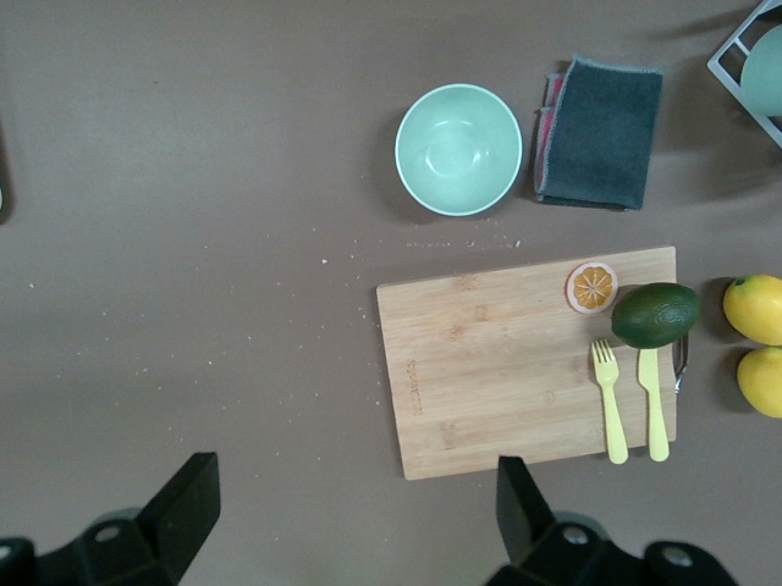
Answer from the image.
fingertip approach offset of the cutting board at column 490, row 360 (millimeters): 360
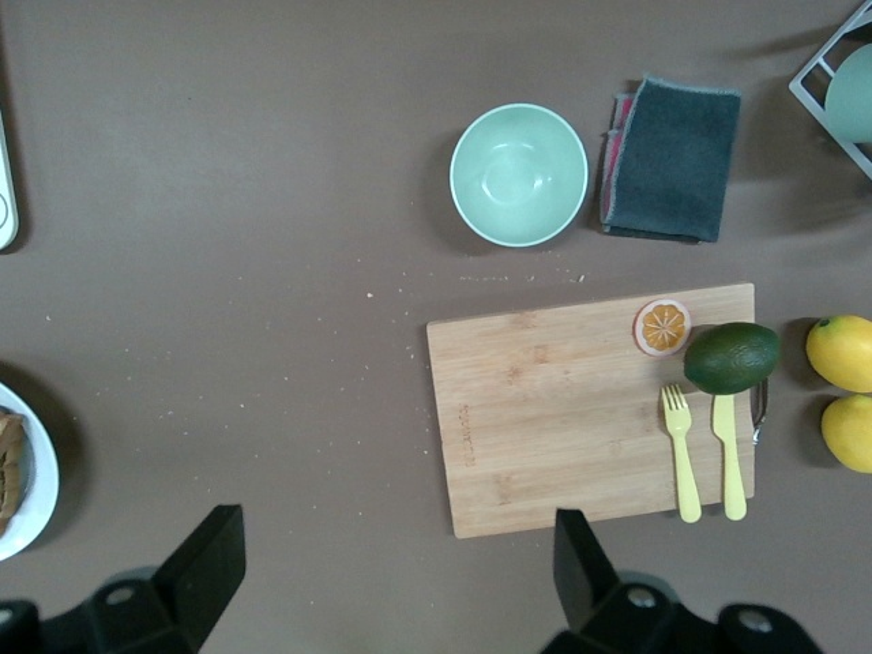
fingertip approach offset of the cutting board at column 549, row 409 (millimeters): 367
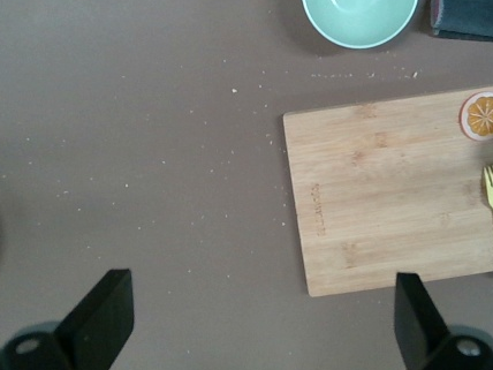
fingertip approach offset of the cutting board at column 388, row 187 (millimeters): 363
